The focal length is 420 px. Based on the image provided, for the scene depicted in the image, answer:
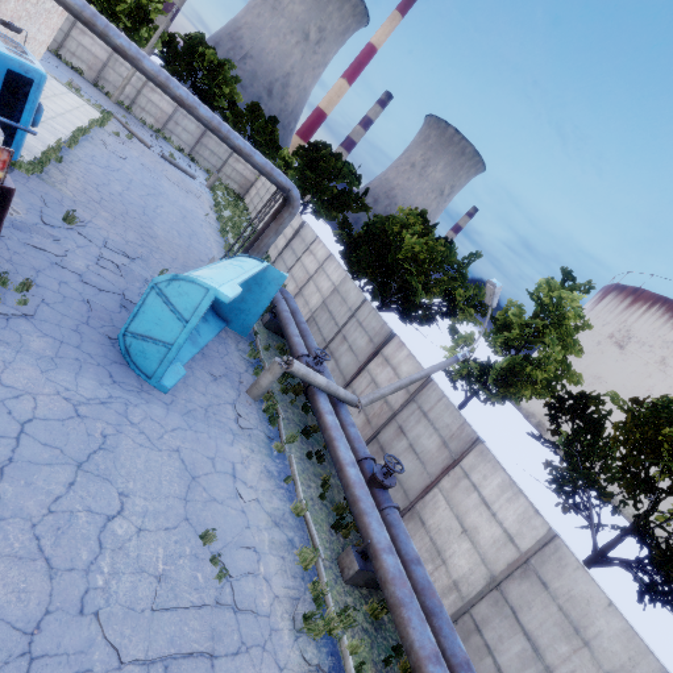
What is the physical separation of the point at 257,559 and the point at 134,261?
10.6 m

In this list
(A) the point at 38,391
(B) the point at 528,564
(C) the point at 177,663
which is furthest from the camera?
(B) the point at 528,564

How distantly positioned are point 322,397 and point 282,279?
4571mm

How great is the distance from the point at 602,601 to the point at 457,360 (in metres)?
7.39

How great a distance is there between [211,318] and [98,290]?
12.7 ft

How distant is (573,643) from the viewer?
27.8 ft

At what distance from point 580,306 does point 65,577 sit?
801 inches

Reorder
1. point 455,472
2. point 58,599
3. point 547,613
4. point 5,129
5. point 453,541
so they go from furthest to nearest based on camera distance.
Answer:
point 5,129
point 455,472
point 453,541
point 547,613
point 58,599

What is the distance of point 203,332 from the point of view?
13.5 m

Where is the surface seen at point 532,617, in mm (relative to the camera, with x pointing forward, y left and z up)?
(9159, -4215, -5990)

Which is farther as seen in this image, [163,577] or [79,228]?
[79,228]

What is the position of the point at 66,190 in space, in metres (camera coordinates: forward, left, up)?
(14.96, 9.54, 5.21)

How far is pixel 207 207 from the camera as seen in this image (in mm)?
28640

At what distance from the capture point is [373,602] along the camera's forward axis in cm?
952

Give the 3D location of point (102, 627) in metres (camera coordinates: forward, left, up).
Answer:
(5.54, 2.96, -3.67)

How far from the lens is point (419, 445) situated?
43.6 ft

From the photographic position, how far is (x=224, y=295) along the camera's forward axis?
30.5 feet

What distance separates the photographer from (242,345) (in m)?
15.0

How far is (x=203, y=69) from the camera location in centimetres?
4017

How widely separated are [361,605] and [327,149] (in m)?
32.5

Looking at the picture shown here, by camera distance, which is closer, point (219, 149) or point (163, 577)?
point (163, 577)

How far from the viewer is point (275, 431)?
1225cm

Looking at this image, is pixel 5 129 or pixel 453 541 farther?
pixel 5 129
